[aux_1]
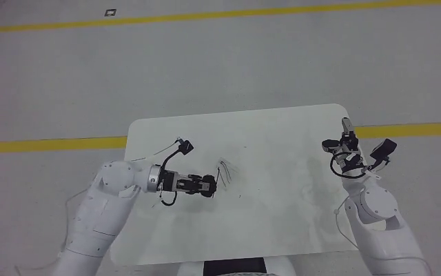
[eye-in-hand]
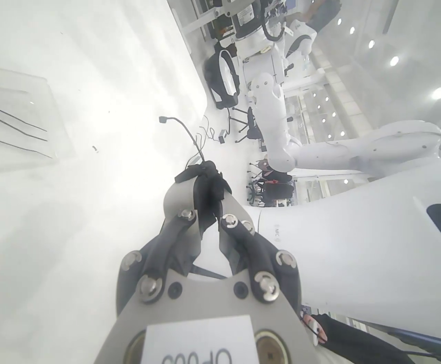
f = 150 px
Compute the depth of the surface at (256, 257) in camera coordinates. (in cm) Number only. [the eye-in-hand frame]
7.0

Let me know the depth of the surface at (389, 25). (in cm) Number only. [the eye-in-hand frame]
388.2

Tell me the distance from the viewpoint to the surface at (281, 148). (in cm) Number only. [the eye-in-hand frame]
52.3

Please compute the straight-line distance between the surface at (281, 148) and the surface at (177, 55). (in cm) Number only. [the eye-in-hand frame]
44.9

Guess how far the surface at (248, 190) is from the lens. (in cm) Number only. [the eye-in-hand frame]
415.5

